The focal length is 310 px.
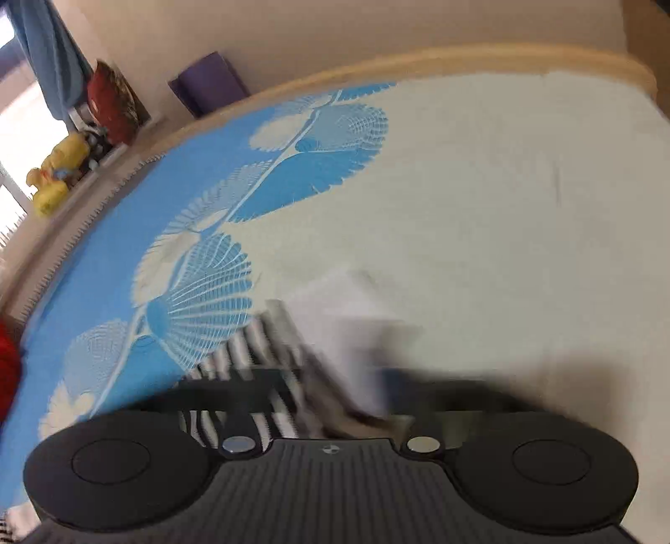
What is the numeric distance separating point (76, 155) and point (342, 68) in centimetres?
112.0

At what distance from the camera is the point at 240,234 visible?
0.329 meters

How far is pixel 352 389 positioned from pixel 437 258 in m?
0.104

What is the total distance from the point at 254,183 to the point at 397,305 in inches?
11.47

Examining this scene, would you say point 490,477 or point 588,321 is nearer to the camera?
point 490,477

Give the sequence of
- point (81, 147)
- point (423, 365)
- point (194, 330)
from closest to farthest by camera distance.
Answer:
point (423, 365), point (194, 330), point (81, 147)

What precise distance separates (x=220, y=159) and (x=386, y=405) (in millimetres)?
546

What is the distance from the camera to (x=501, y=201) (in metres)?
0.211

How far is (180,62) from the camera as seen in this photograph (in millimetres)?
894

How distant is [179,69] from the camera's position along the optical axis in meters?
0.915

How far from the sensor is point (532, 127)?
24.7 centimetres

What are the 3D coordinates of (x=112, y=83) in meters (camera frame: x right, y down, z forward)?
(-0.881, -0.800, 0.833)

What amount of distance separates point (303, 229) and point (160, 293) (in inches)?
7.45

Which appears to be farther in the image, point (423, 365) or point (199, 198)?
point (199, 198)

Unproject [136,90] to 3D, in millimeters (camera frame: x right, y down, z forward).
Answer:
(-830, -815, 948)

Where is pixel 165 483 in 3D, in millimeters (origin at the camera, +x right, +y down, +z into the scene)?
(-30, 36, 42)

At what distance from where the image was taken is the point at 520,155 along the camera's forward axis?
231mm

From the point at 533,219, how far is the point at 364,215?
0.456 ft

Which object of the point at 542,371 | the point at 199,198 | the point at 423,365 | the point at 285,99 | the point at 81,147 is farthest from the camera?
the point at 81,147

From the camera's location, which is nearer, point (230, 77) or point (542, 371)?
point (542, 371)

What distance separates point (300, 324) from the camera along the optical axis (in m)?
0.218

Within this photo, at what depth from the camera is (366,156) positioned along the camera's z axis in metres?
0.324

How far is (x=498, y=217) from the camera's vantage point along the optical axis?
203mm
